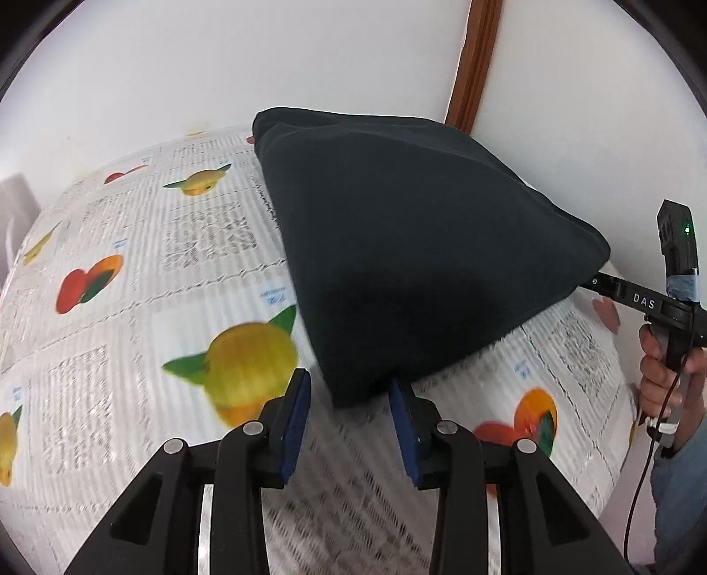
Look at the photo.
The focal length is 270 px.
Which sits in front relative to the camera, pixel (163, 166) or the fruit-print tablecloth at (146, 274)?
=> Closer: the fruit-print tablecloth at (146, 274)
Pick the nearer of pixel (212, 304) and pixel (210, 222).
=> Pixel (212, 304).
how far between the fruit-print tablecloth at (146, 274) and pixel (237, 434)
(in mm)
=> My estimate is 163 mm.
